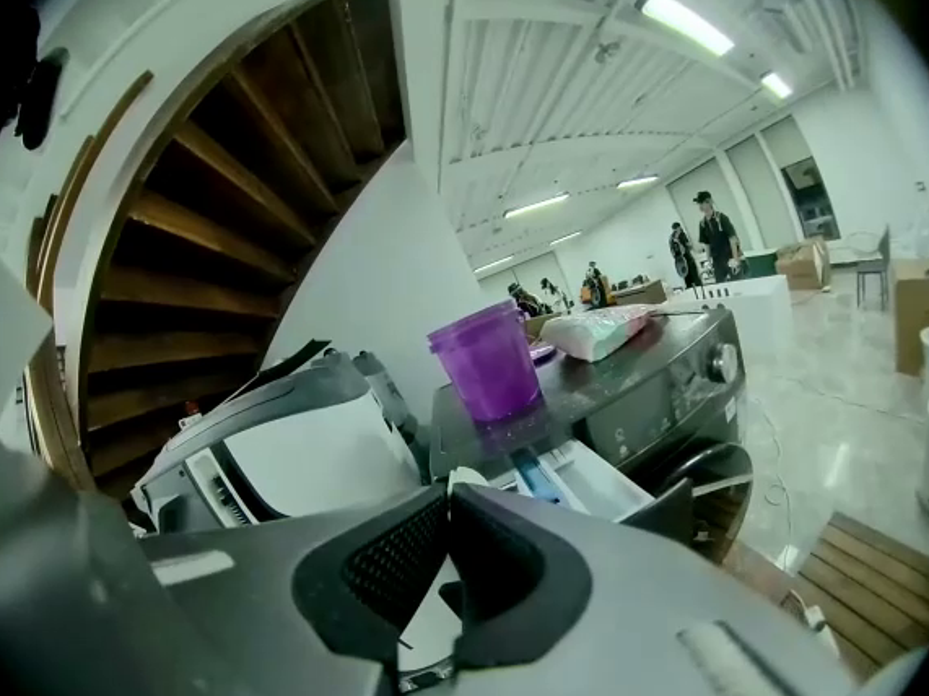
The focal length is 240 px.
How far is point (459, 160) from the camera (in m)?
2.083
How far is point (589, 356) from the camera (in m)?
0.413
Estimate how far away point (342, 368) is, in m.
0.558
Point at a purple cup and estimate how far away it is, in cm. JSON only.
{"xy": [482, 350], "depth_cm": 36.0}
